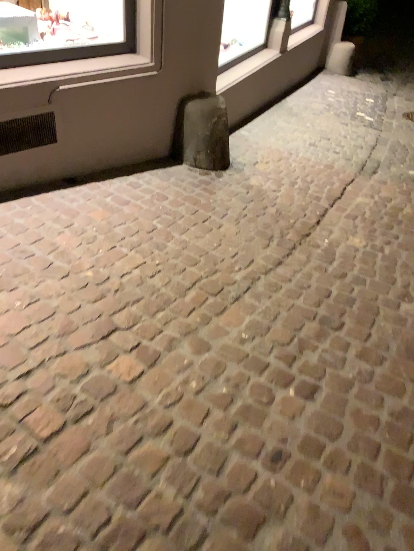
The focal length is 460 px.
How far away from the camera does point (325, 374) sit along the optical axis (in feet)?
5.56

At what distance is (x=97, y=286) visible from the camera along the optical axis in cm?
198

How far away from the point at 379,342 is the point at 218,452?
876 millimetres

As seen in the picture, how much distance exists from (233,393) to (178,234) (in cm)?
108

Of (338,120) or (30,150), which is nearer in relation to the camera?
(30,150)

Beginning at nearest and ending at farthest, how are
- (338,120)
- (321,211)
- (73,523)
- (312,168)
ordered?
(73,523) → (321,211) → (312,168) → (338,120)

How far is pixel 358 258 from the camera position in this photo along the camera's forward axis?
2475 millimetres

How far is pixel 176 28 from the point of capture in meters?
2.76

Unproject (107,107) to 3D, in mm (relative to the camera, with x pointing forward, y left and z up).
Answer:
(2688, 581, 958)

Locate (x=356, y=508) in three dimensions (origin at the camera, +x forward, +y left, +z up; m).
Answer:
(1.27, -0.42, -0.66)

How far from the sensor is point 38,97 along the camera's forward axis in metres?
2.38

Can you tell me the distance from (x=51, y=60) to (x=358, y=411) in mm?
2369

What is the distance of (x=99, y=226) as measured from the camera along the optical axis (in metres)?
2.37

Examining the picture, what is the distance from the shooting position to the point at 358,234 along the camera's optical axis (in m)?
2.72

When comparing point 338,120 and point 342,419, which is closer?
point 342,419

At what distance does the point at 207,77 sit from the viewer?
10.7 feet

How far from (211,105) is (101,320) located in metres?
1.87

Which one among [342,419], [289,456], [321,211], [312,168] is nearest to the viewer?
[289,456]

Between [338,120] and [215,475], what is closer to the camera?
[215,475]

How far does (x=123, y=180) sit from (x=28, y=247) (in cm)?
89

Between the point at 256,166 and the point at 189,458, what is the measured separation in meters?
2.52

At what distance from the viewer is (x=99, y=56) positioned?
8.84ft

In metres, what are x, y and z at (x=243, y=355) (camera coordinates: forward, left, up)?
(1.75, -0.14, -0.33)
